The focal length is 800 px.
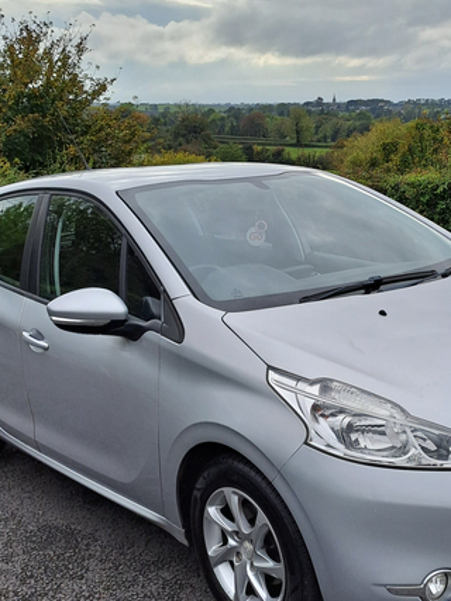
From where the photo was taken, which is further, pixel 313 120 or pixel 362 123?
pixel 362 123

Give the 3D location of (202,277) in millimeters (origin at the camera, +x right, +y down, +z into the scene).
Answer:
(-86, -83, 3099)

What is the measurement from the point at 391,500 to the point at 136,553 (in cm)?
166

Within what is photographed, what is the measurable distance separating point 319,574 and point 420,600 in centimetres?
32

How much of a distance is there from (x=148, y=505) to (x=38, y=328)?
40.3 inches

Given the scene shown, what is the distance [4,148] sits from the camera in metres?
18.0

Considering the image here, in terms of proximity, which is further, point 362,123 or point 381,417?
point 362,123

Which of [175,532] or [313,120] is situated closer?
[175,532]

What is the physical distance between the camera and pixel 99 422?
11.0 feet

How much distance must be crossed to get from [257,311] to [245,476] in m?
0.62

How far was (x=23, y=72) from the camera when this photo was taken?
61.6 ft

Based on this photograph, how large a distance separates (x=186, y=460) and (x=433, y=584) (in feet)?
3.32

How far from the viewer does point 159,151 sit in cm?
2419

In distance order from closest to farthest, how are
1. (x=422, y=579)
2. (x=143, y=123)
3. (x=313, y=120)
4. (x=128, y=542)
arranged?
(x=422, y=579) < (x=128, y=542) < (x=143, y=123) < (x=313, y=120)

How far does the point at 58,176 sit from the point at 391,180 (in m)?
7.37

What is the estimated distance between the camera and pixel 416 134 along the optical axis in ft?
201

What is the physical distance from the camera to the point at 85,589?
329 centimetres

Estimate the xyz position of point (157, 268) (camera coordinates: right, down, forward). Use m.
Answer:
(-0.26, -0.12, 3.13)

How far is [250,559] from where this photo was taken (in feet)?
8.86

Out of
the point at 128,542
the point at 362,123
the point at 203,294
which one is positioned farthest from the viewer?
the point at 362,123

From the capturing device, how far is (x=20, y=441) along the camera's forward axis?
4108mm

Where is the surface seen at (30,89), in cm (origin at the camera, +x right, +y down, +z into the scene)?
(-433, -469, 1890)

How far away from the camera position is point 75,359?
135 inches
